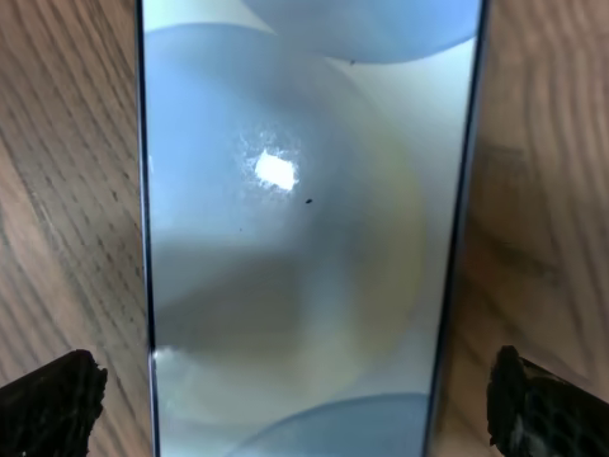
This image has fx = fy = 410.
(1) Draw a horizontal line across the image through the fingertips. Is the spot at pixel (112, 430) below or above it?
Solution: below
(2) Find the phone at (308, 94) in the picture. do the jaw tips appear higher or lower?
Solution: lower
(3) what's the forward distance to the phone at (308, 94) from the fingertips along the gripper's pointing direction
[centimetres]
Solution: 2.5cm
